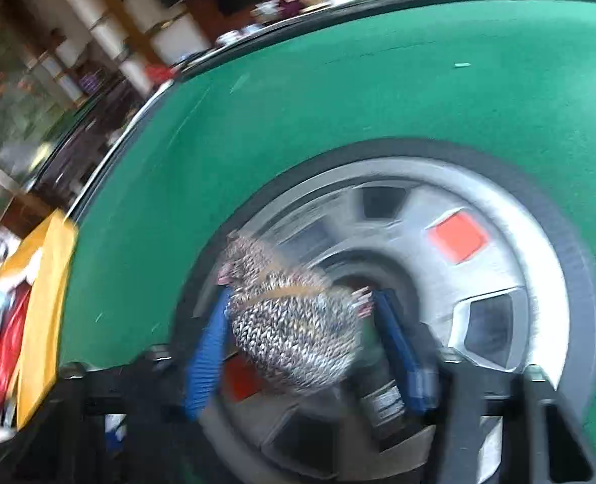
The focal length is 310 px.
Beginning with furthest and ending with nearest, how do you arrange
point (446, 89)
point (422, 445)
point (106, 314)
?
1. point (106, 314)
2. point (446, 89)
3. point (422, 445)

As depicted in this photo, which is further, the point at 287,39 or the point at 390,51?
the point at 287,39

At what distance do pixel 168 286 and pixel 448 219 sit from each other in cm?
18.2

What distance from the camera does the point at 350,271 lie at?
14.9 centimetres

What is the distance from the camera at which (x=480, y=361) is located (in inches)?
3.95

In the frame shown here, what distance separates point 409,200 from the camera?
0.156 metres

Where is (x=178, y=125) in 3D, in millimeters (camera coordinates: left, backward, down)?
(162, -374, -153)

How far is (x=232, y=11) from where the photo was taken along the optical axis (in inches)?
74.84

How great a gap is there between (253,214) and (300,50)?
0.867 feet

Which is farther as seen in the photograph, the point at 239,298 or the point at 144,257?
the point at 144,257

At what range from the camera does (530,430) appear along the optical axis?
46mm

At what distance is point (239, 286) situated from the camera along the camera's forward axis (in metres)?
0.117

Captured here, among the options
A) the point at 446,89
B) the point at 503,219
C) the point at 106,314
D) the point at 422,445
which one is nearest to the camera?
the point at 422,445

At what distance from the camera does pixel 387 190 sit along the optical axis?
166mm

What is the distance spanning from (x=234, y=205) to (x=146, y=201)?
0.135 meters

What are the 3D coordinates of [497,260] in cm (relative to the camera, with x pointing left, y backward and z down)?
(-8.8, -11.7, 1.0)

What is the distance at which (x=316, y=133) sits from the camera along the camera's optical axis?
22.3cm

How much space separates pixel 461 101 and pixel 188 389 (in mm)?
221

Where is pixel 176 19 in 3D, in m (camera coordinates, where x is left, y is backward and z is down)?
(1.058, -2.012, -1.876)

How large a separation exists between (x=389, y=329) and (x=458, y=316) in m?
0.045

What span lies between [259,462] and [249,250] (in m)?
0.098

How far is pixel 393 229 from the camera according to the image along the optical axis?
0.495 feet

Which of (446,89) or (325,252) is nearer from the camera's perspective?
(325,252)
